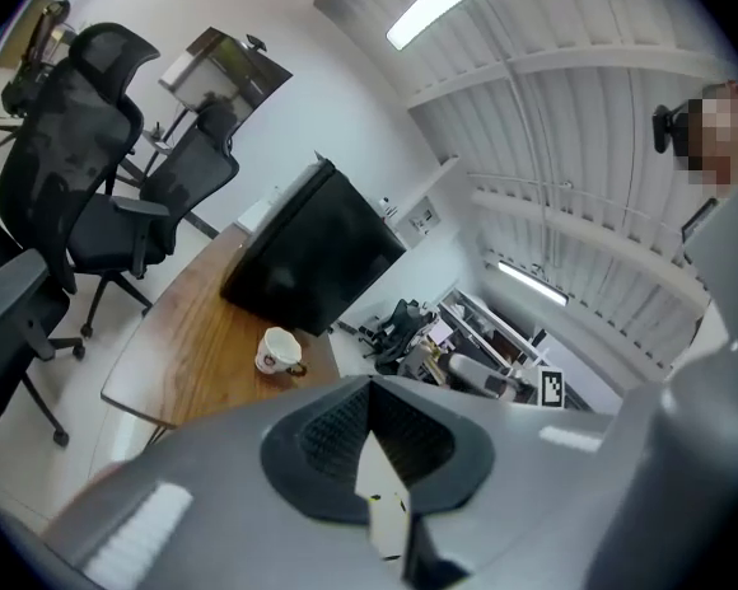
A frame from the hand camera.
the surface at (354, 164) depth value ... 184 cm
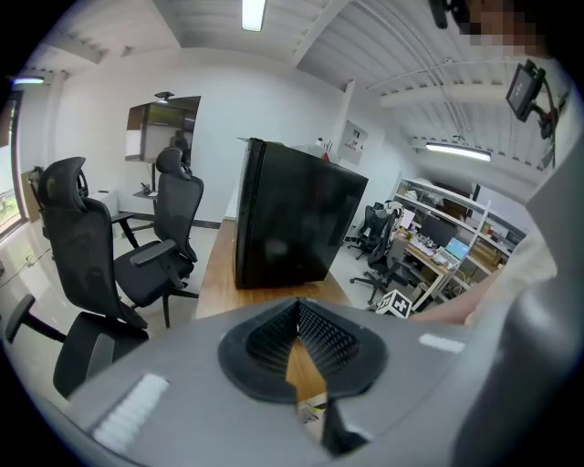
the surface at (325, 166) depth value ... 34 cm
